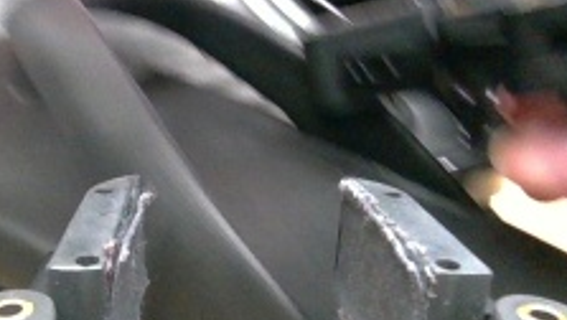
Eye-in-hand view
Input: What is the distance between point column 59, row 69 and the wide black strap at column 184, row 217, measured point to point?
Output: 6.1 cm
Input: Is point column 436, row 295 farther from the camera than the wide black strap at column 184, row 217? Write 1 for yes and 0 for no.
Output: 0
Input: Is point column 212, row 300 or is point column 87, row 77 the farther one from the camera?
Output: point column 87, row 77
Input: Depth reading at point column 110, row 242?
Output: 7.9 cm
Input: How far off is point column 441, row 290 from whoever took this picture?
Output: 7.8 cm
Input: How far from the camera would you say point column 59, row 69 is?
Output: 14.2 cm
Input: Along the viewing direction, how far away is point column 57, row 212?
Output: 13.1 cm
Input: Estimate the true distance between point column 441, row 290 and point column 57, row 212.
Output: 9.4 cm
